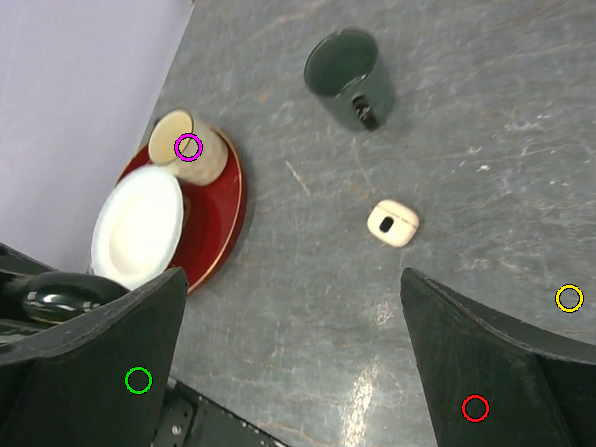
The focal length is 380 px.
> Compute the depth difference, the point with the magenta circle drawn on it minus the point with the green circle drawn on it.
41 cm farther.
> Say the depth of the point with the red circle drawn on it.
I'd estimate 9 cm.
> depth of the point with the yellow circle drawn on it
About 34 cm.
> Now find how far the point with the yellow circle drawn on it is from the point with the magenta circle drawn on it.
Close to 46 cm.
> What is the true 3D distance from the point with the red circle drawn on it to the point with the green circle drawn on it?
I'd say 9 cm.
